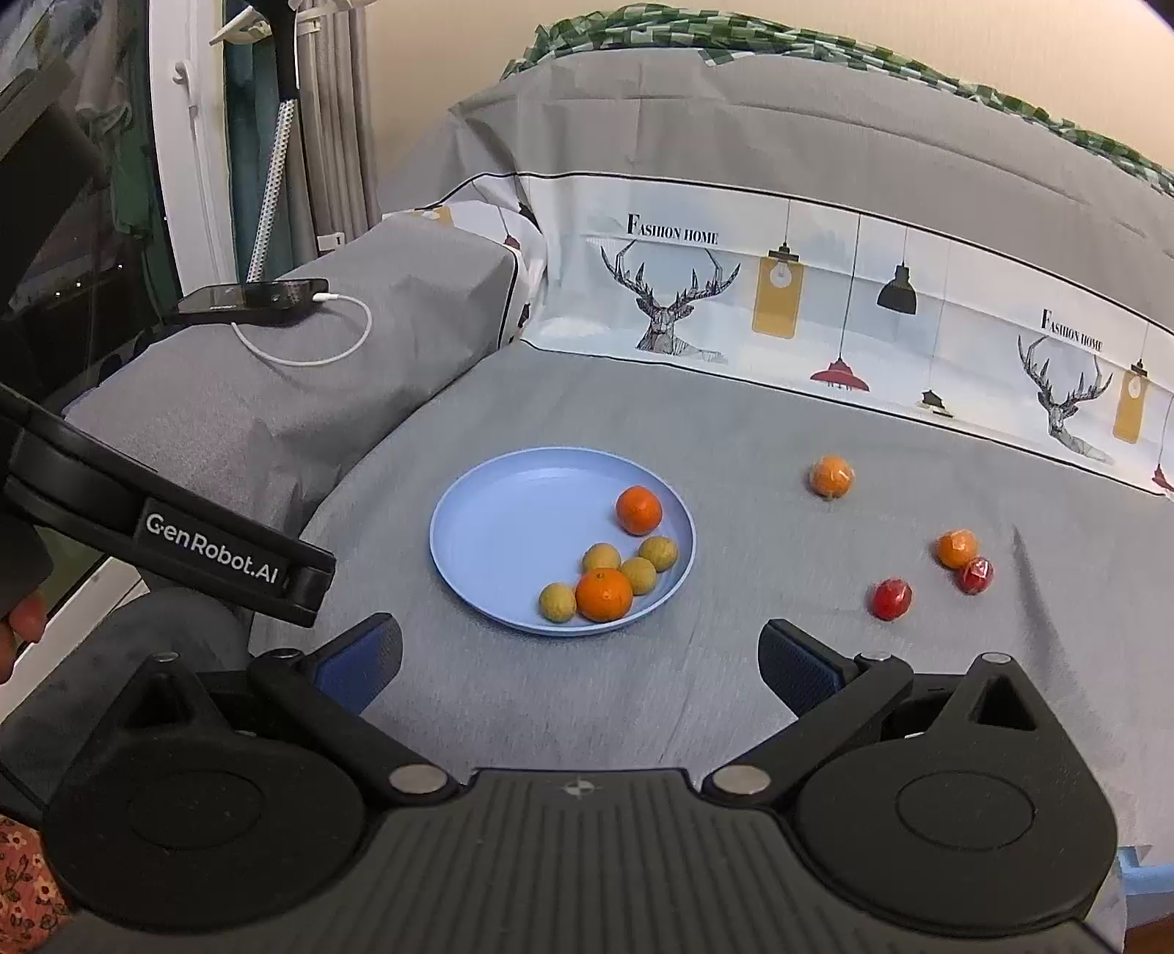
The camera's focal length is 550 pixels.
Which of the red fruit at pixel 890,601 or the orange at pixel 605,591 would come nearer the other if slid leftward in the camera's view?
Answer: The red fruit.
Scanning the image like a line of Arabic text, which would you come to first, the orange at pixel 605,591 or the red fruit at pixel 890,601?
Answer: The red fruit.
